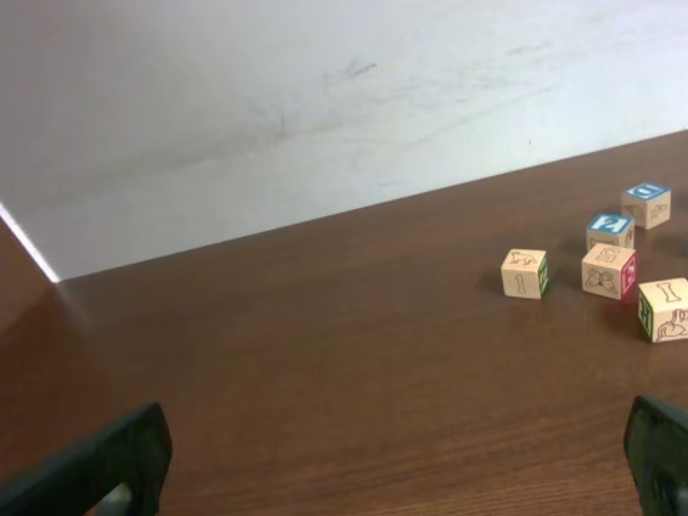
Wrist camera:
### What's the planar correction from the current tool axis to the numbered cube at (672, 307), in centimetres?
right: 17.6 centimeters and down: 8.7 centimeters

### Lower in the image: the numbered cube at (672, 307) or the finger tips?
the finger tips

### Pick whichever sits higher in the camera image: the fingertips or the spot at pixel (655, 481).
the fingertips

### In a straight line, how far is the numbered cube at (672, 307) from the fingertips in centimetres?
26.9 centimeters

